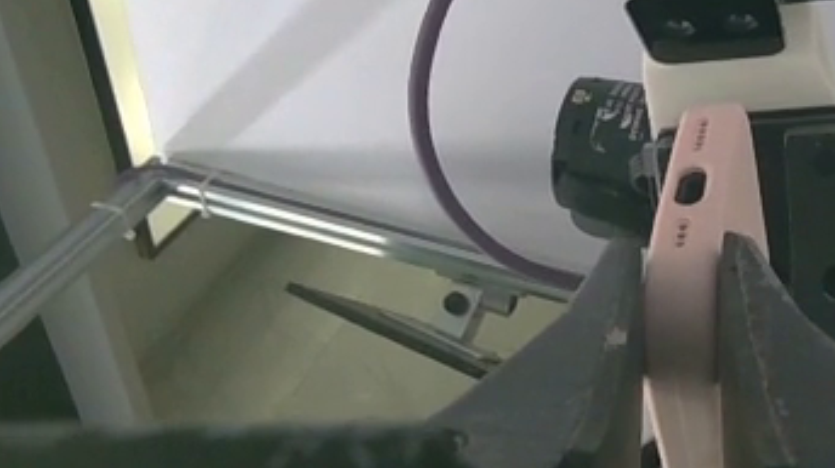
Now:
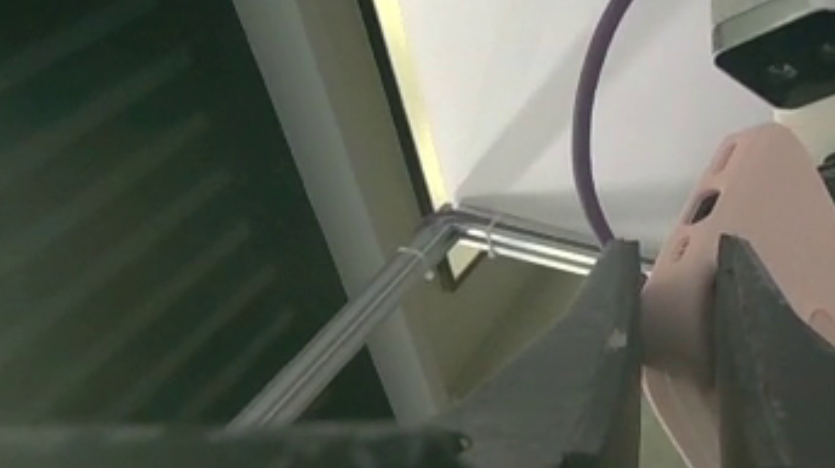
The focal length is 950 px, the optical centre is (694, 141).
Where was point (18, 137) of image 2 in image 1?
out of view
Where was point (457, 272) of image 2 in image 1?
[159, 236]
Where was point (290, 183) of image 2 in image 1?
out of view
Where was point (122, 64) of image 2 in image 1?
out of view
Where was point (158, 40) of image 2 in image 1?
out of view
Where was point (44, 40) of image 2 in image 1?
out of view
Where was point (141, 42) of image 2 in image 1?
out of view
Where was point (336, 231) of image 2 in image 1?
[7, 186]
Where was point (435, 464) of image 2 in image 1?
on the gripper
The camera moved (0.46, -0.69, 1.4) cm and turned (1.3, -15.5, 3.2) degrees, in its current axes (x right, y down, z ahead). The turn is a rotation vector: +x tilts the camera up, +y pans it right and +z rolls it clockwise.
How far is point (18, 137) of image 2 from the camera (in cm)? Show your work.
Same point in image 1: out of view, so can't triangulate
Depth ≈ 183.1 cm
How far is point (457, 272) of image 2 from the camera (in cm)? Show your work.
Same point in image 1: (159, 236)
Lens distortion: small
With the camera's turn undone = (159, 236) rotated by (-1.3, 15.5, -3.2) degrees = (464, 267)
Parallax in x = 464 - 457 = 7 px, too small to triangulate
Depth ≈ 330.6 cm
